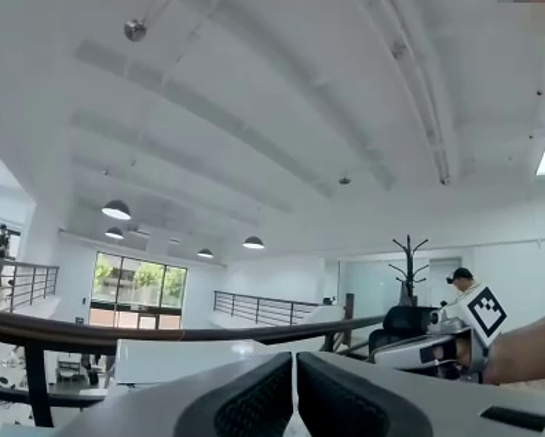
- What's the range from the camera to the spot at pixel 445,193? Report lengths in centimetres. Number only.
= 331
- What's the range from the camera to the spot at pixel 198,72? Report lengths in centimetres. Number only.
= 248
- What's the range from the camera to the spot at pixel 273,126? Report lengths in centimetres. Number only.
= 334
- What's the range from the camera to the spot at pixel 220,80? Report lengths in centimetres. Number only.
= 260
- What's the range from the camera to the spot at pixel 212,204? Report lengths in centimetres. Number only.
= 583
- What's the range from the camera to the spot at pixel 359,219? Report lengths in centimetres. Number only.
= 454
